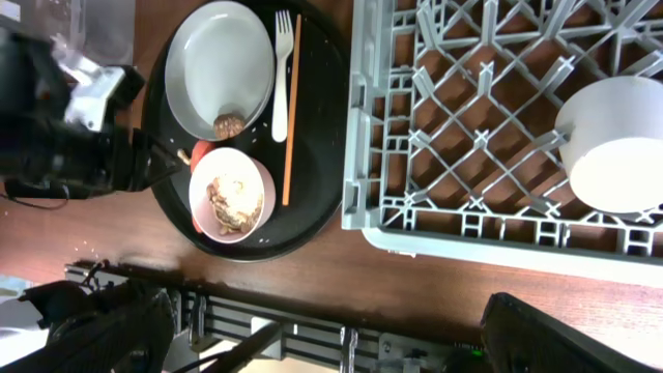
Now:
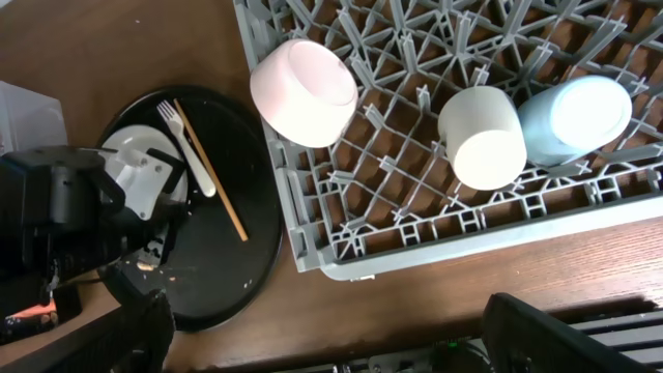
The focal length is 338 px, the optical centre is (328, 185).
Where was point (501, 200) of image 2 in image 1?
[598, 223]
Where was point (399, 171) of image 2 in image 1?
[485, 151]
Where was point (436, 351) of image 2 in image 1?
[455, 353]
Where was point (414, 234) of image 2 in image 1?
[477, 227]
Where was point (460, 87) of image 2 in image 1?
[604, 73]
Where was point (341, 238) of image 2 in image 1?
[393, 204]
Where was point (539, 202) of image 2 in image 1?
[646, 240]
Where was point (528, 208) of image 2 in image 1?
[629, 243]
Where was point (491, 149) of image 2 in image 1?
[637, 164]
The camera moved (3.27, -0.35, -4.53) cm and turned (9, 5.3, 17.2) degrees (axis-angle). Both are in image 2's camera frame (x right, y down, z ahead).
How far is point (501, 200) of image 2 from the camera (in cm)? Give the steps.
Same point in image 1: (598, 223)
Lens distortion: small
Corrected for the turn = (598, 223) rotated by (-9, -5.3, -17.2) degrees = (560, 199)
Parallax in x = 560 − 501 = 59 px
Pixels from centre = 560 − 328 = 232 px
Depth = (focal length × move right − pixels from centre × move ahead) / parallax = (338 × 3.27 − 232 × (-4.53)) / 59 = (1105.26 − (-1050.96)) / 59 = 2156.22 / 59 = 36.5 cm
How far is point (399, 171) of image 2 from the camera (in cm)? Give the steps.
Same point in image 1: (485, 151)
Lens distortion: small
Corrected for the turn = (485, 151) rotated by (-9, -5.3, -17.2) degrees = (439, 166)
Parallax in x = 439 − 399 = 40 px
Pixels from centre = 439 − 328 = 111 px
Depth = (focal length × move right − pixels from centre × move ahead) / parallax = (338 × 3.27 − 111 × (-4.53)) / 40 = (1105.26 − (-502.83)) / 40 = 1608.09 / 40 = 40.2 cm
